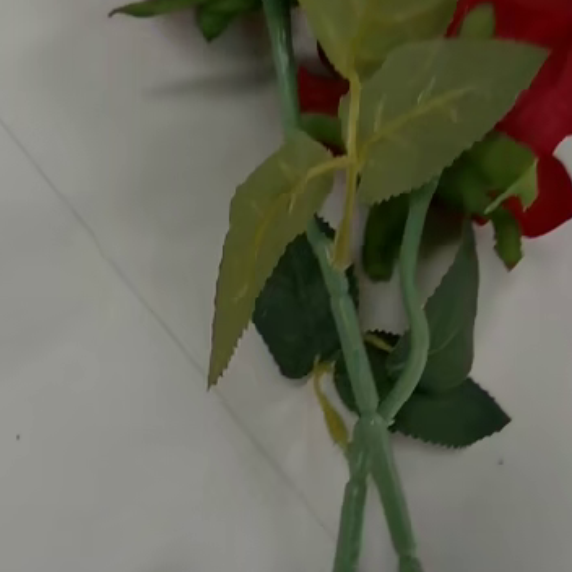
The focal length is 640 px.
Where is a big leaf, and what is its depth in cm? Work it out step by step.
Pixel: (420, 111)
Edge pixels: (359, 159), (503, 40)
Size in the image = √((503 - 359)² + (159 - 40)²) = 187 px
Physical size ≈ 4.2 cm
Distance = focal length × physical size / size in the image = 640 × 4.2 / 187 = 14.4 cm
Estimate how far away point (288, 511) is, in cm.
16.7
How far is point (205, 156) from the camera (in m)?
0.191
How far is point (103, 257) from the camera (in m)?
0.170
